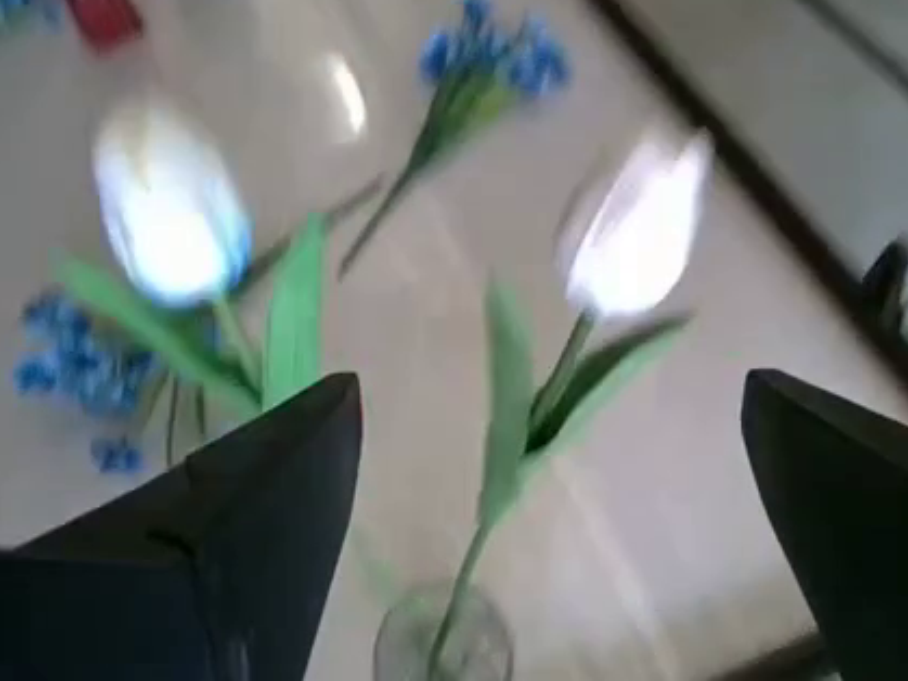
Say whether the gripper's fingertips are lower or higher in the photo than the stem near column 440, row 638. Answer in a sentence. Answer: In the photo, the gripper's fingertips appear higher than the stem near column 440, row 638.
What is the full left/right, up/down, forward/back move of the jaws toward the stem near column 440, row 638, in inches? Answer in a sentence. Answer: Measured from the fingertips in the gripper frame, the stem near column 440, row 638 lies 1.3 inches left, 10.5 inches down and 8.0 inches forward.
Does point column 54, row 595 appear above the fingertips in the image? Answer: No.
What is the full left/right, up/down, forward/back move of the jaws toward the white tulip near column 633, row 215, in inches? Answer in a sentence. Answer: Measured from the fingertips in the gripper frame, the white tulip near column 633, row 215 lies 1.0 inches right, 0.6 inches up and 2.5 inches forward.
